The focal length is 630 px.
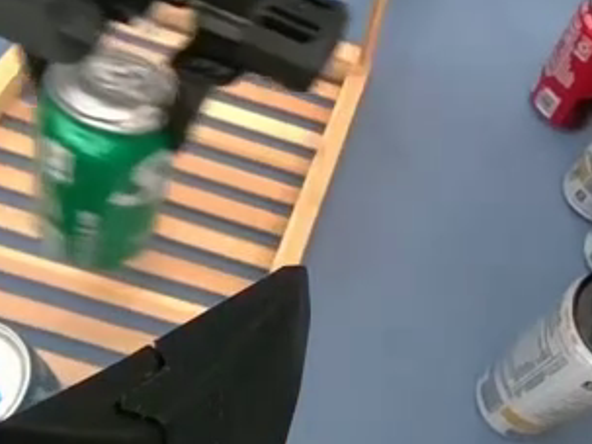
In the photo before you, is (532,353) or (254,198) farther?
(254,198)

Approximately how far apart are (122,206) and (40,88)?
0.213ft

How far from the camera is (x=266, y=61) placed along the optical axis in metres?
0.242

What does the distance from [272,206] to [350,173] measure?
2.68 inches

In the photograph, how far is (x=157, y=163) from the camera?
319 mm

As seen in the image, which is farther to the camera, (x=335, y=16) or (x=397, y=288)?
(x=397, y=288)

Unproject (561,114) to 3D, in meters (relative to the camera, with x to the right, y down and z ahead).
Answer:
(0.233, -0.094, 0.522)

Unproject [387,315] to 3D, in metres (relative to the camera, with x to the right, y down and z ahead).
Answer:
(0.065, 0.066, 0.444)

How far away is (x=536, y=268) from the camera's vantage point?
472 mm

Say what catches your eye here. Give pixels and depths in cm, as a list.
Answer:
- wooden slats [258, 120]: 51.0 cm

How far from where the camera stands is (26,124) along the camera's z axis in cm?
49.3

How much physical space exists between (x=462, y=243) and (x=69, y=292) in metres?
0.272

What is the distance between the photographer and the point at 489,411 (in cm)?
39.7

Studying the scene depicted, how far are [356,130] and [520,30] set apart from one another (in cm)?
22.4

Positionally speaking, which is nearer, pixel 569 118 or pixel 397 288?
pixel 397 288

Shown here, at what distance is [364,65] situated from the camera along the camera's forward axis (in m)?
0.522

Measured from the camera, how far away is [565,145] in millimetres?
533

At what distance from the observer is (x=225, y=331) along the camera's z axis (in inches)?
3.26
